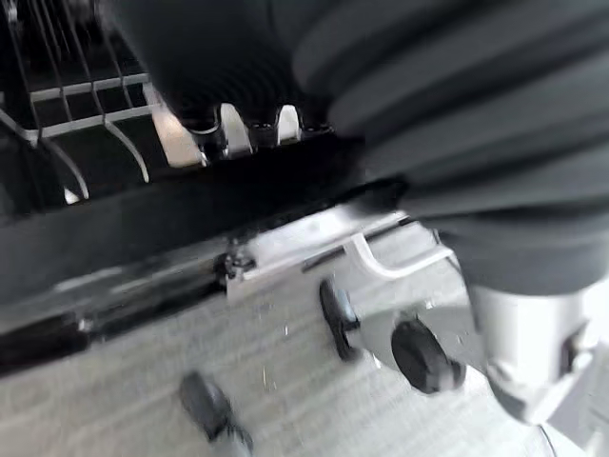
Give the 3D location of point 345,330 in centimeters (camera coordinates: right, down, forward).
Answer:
(7.6, 19.1, 66.9)

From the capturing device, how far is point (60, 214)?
77 millimetres

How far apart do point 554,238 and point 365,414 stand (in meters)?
0.74

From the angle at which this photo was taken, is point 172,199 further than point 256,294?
No

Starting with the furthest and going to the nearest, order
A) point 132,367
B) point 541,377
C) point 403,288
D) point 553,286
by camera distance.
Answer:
point 403,288, point 132,367, point 541,377, point 553,286

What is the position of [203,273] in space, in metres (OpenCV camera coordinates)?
(-0.034, 0.009, 0.093)

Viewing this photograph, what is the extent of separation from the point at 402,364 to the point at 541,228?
0.36 m

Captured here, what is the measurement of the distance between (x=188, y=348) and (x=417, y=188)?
2.159ft

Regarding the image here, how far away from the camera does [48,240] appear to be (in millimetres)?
75

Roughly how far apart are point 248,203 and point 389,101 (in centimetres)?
3.8

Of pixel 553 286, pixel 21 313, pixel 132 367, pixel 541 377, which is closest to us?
pixel 21 313

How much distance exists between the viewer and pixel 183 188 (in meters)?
0.07

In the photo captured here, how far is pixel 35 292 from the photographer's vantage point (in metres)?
0.06

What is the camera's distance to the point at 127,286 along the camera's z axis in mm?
70

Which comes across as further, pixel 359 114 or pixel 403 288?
pixel 403 288

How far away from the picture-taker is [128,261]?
0.208 ft

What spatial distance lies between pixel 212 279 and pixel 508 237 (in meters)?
0.09

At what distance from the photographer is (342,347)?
68.7 centimetres

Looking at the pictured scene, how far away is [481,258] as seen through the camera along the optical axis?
0.315ft

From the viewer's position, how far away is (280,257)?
3.56 inches

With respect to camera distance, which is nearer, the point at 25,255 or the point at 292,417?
the point at 25,255

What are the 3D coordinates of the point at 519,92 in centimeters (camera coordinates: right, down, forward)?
(3.6, -2.7, 5.2)

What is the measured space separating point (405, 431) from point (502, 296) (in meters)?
0.76
